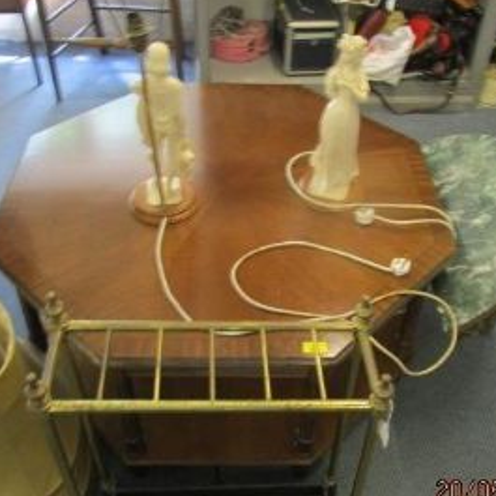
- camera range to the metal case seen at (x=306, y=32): 2.76 meters
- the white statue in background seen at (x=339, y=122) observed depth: 1.40 meters
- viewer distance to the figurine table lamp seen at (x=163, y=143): 1.38 meters
